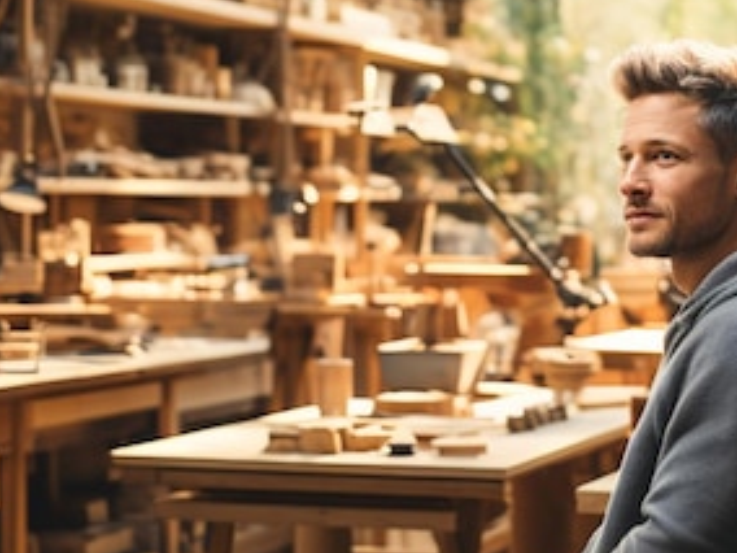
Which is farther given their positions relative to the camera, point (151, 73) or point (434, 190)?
point (434, 190)

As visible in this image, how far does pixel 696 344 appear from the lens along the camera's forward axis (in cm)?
297

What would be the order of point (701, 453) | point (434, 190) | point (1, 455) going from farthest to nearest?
point (434, 190), point (1, 455), point (701, 453)

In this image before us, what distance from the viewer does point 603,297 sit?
21.7ft

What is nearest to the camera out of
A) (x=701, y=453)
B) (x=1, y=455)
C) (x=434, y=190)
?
(x=701, y=453)

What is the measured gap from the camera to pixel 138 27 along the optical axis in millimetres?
8425

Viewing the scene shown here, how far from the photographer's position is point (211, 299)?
297 inches

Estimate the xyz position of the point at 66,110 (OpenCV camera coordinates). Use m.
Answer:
(-1.07, -0.59, 7.86)

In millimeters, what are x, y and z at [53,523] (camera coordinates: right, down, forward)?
(-1015, 795, 7091)

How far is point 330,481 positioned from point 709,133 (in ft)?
4.96

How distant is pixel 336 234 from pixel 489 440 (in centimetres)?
465

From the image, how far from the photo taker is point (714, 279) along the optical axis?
309 centimetres

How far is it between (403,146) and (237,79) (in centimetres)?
156

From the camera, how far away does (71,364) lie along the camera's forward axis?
21.3 feet

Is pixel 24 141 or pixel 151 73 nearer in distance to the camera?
pixel 24 141

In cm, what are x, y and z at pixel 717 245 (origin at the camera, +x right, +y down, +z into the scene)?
(51, -5, 320)

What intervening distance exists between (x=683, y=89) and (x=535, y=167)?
7833mm

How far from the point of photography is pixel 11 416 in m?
6.16

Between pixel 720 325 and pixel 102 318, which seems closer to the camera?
pixel 720 325

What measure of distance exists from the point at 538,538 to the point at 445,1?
6061 mm

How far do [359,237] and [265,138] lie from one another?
0.90m

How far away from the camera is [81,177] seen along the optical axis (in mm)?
7304

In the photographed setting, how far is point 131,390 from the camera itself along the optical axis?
674cm
